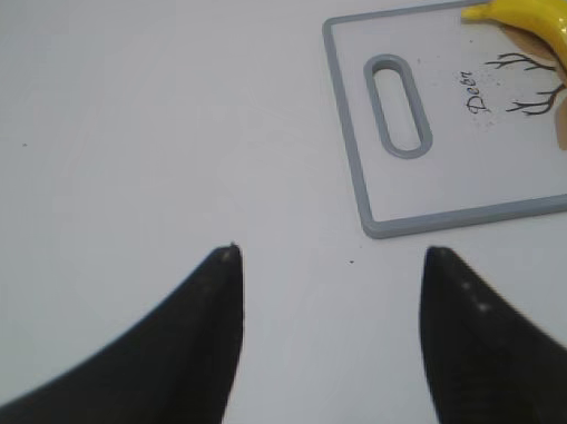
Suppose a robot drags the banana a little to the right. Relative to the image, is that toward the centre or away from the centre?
away from the centre
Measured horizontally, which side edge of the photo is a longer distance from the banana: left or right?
left
